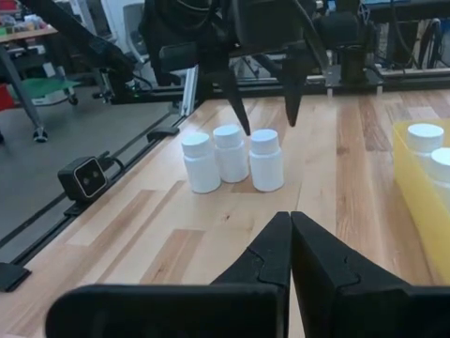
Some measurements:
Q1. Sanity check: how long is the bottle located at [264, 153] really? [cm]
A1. Approx. 7.6 centimeters.

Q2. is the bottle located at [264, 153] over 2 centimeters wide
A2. Yes.

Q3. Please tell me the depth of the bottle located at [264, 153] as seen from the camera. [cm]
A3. Approx. 36.1 centimeters.

